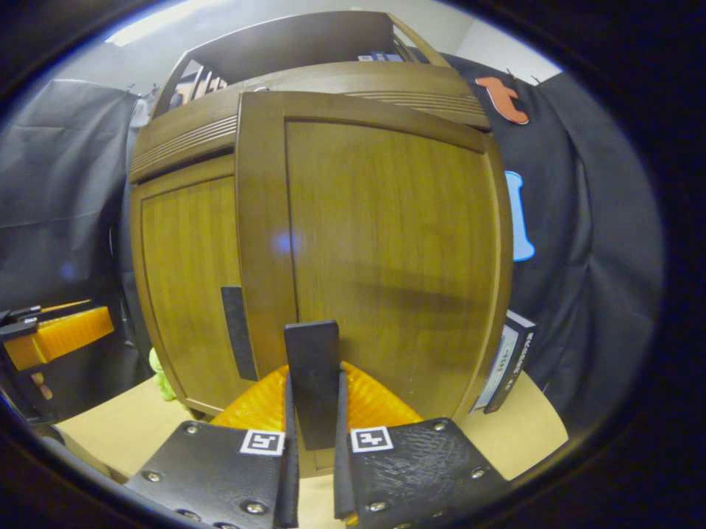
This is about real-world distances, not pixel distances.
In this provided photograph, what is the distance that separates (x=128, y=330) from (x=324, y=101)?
0.903m

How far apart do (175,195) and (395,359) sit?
0.351 m

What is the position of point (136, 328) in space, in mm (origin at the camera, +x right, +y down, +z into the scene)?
(-696, 242, 497)

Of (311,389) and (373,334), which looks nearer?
(311,389)

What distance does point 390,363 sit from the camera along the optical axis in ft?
0.587

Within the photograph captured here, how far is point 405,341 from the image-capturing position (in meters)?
0.182

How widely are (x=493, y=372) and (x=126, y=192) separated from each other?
45.13 inches

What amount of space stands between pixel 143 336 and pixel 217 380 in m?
0.510

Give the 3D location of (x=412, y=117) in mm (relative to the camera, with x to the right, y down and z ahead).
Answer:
(58, -142, 161)

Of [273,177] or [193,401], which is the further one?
[193,401]

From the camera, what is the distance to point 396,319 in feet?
0.587

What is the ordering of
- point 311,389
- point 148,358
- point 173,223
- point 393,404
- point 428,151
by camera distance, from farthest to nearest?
point 148,358, point 173,223, point 428,151, point 311,389, point 393,404

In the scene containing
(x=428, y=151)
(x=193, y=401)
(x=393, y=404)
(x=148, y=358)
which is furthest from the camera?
(x=148, y=358)

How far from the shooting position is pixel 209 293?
0.265 meters

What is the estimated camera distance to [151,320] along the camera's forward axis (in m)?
0.274

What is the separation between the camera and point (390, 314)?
17.7 cm

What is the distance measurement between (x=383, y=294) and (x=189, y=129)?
0.353 meters

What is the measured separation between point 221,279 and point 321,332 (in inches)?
7.91

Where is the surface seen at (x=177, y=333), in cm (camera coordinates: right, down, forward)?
(-27.0, 12.5, 27.8)

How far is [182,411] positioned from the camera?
0.360 metres

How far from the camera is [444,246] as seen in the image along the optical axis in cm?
18.5

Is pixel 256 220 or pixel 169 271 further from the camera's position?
pixel 169 271

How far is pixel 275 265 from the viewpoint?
15.0cm
